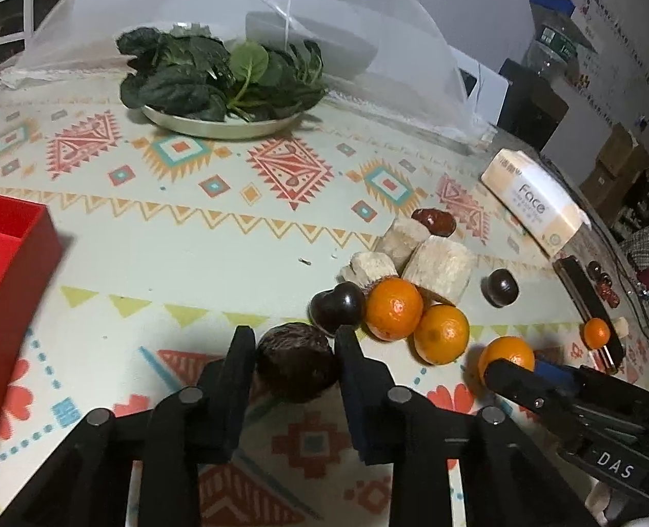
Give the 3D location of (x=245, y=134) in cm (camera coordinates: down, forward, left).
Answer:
(-10.8, 24.1, 6.4)

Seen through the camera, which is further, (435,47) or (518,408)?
(435,47)

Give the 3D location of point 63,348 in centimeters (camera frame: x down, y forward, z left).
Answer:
(4.2, 10.6, 12.1)

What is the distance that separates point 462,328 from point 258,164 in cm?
18.5

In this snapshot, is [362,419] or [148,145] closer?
[362,419]

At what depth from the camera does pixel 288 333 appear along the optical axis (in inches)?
4.44

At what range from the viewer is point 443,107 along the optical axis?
1.188 ft

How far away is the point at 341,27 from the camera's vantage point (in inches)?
13.38

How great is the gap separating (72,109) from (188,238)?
0.224 m

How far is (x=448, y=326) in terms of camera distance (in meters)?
0.153

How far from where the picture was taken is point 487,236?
0.285 meters

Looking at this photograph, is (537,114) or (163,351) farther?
(537,114)

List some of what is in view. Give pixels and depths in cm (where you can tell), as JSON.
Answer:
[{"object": "dark round fruit", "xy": [338, 307], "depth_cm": 14.8}, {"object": "mesh food cover", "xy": [245, 4]}, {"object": "wrinkled dark brown date", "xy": [298, 361], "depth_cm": 10.3}]

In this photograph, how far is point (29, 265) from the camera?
10.1 centimetres

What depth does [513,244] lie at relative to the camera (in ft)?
0.975

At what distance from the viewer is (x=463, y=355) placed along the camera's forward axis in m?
0.184

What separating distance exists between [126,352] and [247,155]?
0.177 metres

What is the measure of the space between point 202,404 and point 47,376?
0.316ft
